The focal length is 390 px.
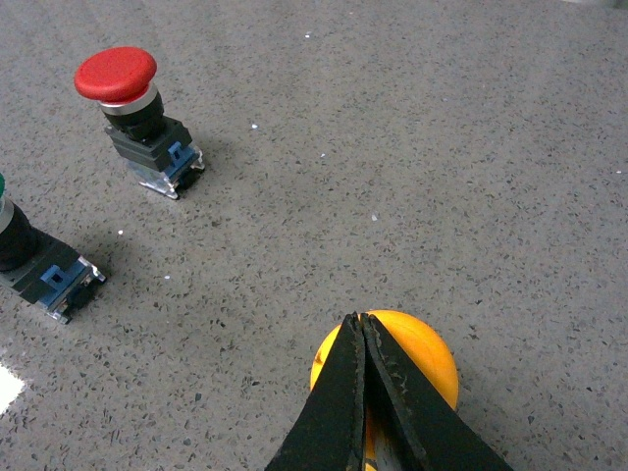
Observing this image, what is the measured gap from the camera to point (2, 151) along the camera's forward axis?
279 mm

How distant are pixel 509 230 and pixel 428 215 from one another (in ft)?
0.15

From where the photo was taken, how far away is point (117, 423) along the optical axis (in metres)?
0.17

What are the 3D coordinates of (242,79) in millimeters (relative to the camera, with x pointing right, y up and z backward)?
(-57, 128, -310)

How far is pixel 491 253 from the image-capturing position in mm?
208

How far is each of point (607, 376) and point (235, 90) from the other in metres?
0.29

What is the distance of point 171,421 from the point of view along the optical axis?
172 mm

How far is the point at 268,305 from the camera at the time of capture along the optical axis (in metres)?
0.20

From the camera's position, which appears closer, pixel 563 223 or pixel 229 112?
pixel 563 223

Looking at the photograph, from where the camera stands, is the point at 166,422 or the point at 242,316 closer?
the point at 166,422

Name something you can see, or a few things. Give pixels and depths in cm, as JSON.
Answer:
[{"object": "yellow btn", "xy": [423, 355], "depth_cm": 10.1}]

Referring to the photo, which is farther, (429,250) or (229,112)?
(229,112)

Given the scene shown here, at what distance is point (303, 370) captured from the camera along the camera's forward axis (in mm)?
181

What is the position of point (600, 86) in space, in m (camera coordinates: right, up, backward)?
(0.204, 0.109, -0.276)

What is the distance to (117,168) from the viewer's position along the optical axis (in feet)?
0.86

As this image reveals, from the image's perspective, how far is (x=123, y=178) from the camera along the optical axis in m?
0.26

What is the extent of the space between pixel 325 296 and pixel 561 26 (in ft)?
1.02

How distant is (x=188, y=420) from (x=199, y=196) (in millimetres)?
130
